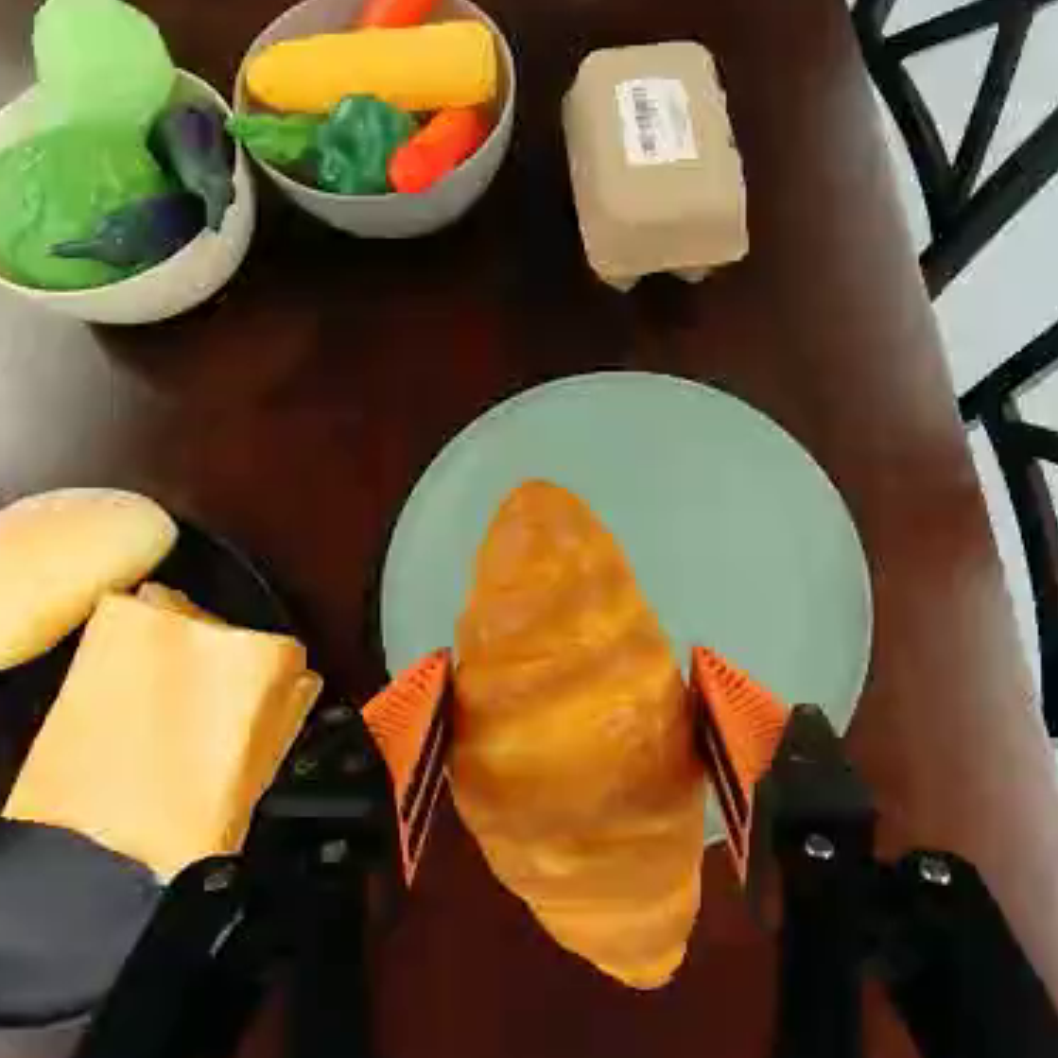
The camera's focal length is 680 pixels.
- the croissant grip opening: 5.7cm
- the croissant major axis length: 11.3cm
- the round pale-green plate depth value: 37.4cm
- the croissant distance from lens: 15.4cm
